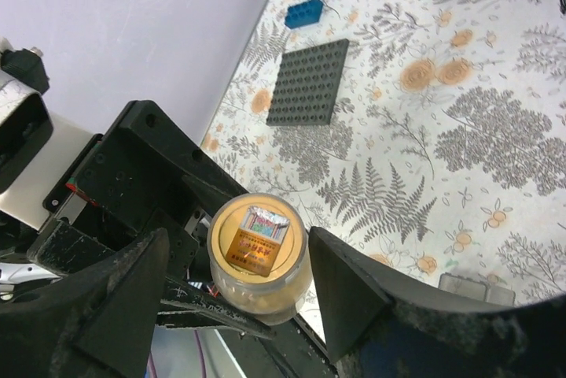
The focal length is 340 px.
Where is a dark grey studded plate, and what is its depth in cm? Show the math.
Location: (308, 83)
Edges: (297, 125), (316, 45)
Size in the image = √((316 - 297)² + (125 - 45)²) = 82 px
Actual size ≈ 12.9 cm
Depth = focal length · actual size / size in the image = 340 · 12.9 / 82 = 53.5 cm
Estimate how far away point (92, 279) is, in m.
0.09
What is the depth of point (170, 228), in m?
0.22
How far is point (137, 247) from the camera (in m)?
0.12
